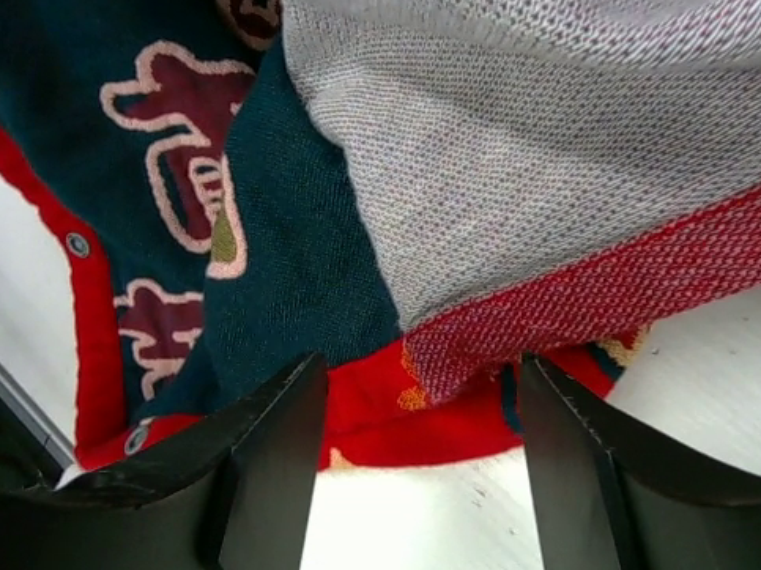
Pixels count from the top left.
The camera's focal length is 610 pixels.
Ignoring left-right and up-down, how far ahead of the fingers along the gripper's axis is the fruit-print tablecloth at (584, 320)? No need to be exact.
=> The camera can't see the fruit-print tablecloth from here.
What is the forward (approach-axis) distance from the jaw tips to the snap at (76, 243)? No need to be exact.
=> The forward distance from the fingertips along the tool axis to the snap at (76, 243) is 0.08 m.
